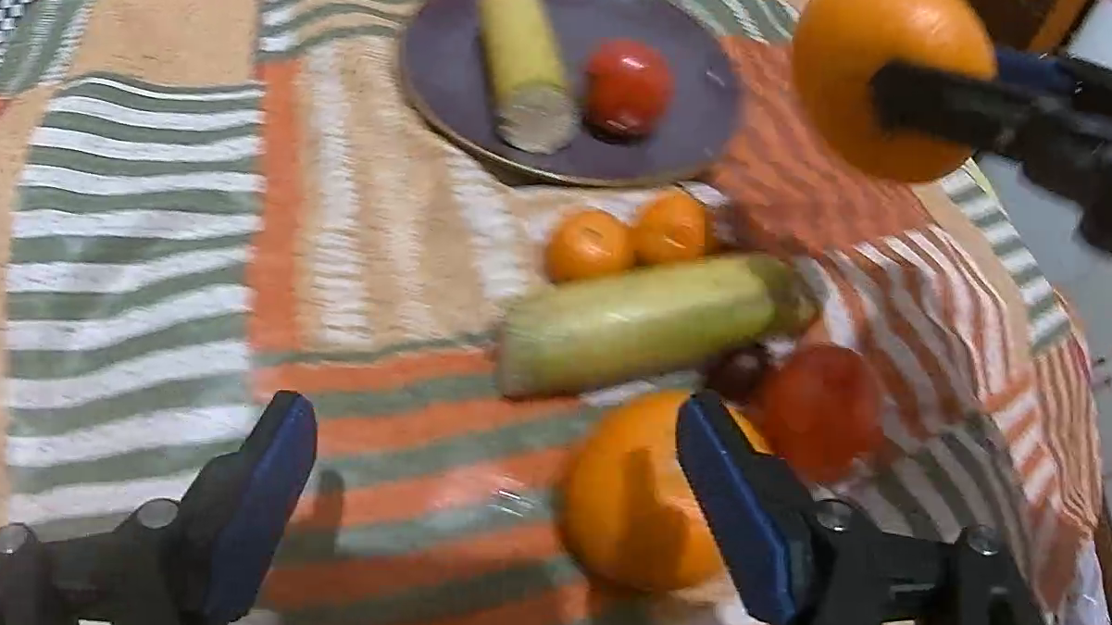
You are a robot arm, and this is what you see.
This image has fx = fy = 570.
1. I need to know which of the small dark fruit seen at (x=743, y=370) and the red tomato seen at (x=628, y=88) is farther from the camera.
That's the red tomato.
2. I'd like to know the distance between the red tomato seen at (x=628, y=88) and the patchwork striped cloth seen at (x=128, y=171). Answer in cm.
I'd say 24.4 centimetres.
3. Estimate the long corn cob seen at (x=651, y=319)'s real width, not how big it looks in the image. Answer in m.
0.039 metres wide.
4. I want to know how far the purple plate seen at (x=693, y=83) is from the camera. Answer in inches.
That's 12.1 inches.
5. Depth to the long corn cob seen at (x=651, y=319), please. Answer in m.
The depth is 0.185 metres.
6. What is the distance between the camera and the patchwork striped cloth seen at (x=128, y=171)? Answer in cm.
Maybe 22.9 centimetres.
